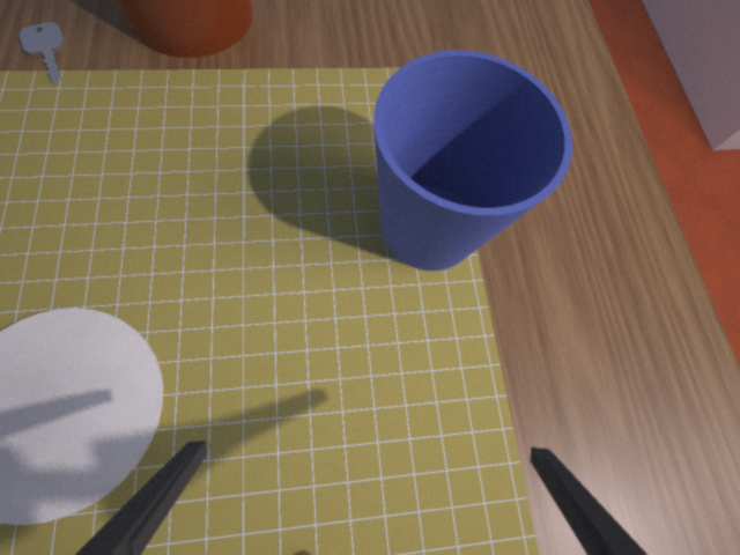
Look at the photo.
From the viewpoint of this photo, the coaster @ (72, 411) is 19.5 centimeters away.
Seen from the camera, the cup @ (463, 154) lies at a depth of 22.8 centimeters.
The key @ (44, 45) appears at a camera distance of 26.7 centimeters.
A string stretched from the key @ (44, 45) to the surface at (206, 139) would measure 12.1 centimeters.
